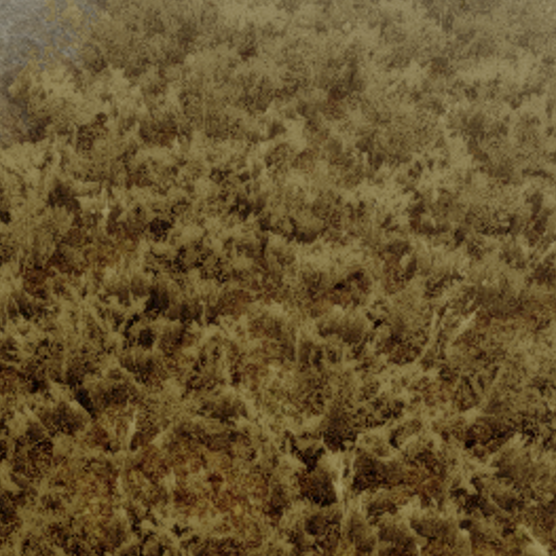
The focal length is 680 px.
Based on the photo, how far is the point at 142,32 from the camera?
254 inches

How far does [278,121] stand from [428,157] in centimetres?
142

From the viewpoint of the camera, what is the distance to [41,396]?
3.86 meters

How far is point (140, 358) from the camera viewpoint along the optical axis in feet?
14.3

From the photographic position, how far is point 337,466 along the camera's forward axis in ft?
13.1

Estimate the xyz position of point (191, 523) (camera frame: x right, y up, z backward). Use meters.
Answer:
(-0.45, -1.18, -3.47)

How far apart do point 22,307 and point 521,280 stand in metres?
3.42

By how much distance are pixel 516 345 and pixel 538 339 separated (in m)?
0.17

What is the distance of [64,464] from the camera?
157 inches

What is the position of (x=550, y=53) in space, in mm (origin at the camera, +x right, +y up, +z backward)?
(2823, 2408, -7407)

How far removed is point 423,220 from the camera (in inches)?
222

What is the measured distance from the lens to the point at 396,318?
4.81 metres

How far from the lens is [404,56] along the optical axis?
7.31 meters

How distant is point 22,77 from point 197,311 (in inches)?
115

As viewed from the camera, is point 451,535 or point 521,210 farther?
point 521,210

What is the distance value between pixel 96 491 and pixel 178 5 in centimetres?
580

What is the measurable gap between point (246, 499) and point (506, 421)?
164cm

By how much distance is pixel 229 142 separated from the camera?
5.36 meters

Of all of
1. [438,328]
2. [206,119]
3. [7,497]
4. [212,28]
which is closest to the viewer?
[7,497]

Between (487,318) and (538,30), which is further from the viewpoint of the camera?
(538,30)

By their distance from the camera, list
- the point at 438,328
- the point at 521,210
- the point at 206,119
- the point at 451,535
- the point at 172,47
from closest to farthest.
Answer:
the point at 451,535 < the point at 438,328 < the point at 521,210 < the point at 206,119 < the point at 172,47

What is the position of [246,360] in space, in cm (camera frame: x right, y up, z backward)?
(-23, -49, -439)

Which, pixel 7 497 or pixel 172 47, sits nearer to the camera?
pixel 7 497
